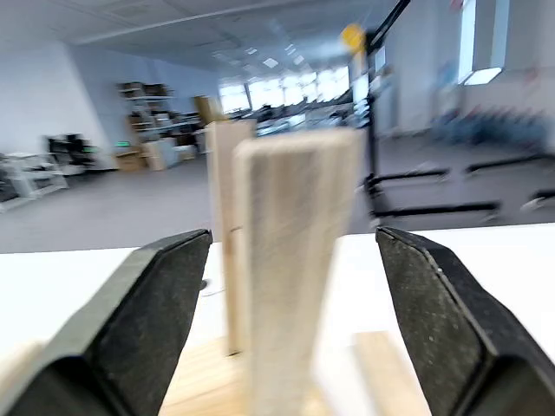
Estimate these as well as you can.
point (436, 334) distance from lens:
6.2 cm
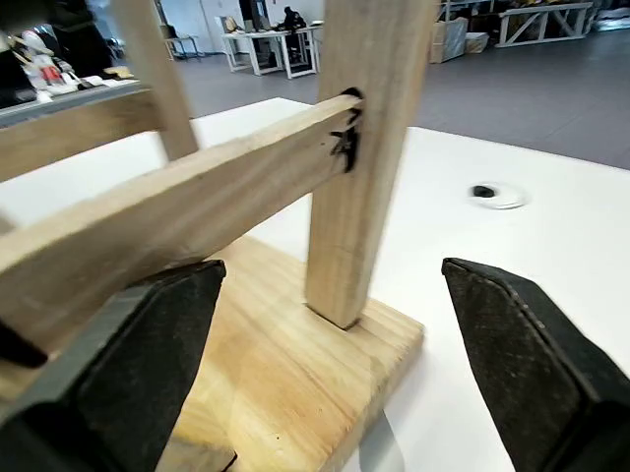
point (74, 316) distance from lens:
6.9 cm
